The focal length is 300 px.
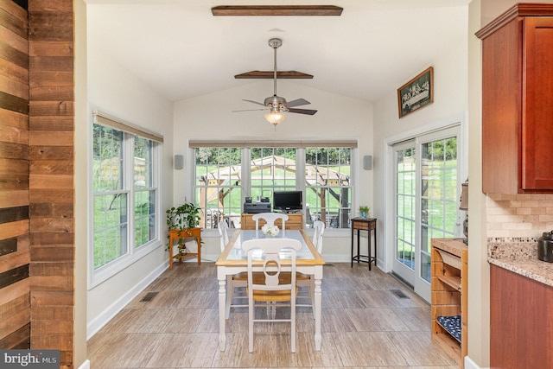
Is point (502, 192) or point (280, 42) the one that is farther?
point (280, 42)

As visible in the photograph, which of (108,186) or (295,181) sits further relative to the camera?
(295,181)

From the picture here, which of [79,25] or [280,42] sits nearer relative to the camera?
[79,25]

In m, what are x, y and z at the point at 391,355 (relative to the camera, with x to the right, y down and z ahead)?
(0.91, 1.36, 2.38)

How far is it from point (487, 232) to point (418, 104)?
202 centimetres

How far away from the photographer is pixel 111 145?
10.9 ft

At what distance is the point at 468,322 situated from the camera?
2.12m

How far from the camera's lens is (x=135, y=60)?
10.7 ft

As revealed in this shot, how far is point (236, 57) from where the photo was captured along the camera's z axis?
3725mm

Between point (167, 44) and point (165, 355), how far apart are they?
2.88 m

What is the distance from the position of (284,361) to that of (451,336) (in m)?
1.48

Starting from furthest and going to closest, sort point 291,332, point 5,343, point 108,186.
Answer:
point 108,186 > point 291,332 > point 5,343

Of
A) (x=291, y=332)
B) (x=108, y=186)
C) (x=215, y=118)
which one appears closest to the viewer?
(x=291, y=332)

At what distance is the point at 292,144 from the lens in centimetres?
505

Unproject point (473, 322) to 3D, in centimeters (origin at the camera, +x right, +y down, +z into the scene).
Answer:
(135, 95, 206)

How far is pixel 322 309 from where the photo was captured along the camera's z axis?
10.5 ft

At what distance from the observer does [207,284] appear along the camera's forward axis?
3.96 meters

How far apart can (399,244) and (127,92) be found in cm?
403

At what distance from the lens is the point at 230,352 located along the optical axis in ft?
7.97

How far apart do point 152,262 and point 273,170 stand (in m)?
2.38

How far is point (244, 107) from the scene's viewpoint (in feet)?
16.7

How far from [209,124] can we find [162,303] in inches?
115

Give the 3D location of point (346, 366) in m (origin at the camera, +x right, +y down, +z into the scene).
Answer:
(0.52, 1.35, 2.23)
